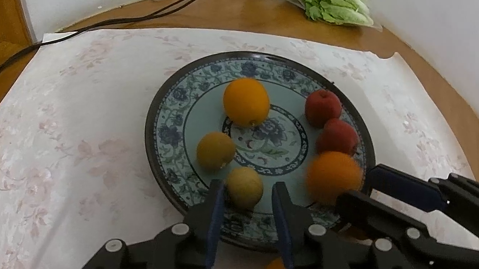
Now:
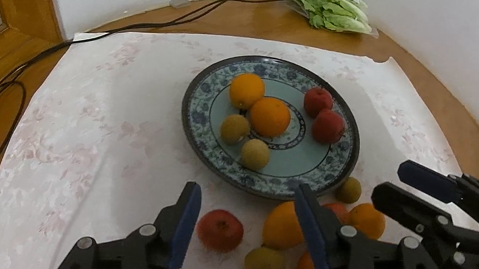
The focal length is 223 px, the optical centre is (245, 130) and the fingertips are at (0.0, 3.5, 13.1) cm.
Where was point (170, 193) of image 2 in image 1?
[134, 238]
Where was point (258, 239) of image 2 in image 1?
out of view
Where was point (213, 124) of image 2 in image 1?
[187, 144]
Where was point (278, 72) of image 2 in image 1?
[272, 71]
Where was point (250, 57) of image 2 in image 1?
[237, 53]
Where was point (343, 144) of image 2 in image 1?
[356, 163]
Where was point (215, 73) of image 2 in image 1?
[192, 75]
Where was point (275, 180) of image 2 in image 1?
[271, 219]
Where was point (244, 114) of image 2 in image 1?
[228, 131]
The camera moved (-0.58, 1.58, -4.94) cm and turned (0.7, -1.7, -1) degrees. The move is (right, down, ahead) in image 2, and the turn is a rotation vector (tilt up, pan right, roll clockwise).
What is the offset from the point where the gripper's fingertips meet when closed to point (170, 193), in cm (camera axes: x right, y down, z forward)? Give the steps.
Match in image 1: (134, 238)
Lens distortion: too large to triangulate
Estimated depth ≈ 16.0 cm
Right of the camera ≈ -5.8 cm
Down from the camera ≈ 4.8 cm
Offset = (right, down, depth) - fingertips = (-5.8, 4.8, 16.0) - (0.0, 3.5, 13.1) = (-5.8, 1.3, 2.9) cm
Would the fingertips close on that exact spot? no
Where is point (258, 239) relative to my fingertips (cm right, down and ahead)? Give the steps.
Match in image 1: out of view, so can't triangulate
Estimated depth ≈ 15.0 cm
Right of the camera ≈ 1.0 cm
Down from the camera ≈ 8.0 cm
Offset = (right, down, depth) - fingertips = (1.0, 8.0, 15.0) - (0.0, 3.5, 13.1) = (1.0, 4.5, 1.9) cm
Would the fingertips close on that exact spot? no
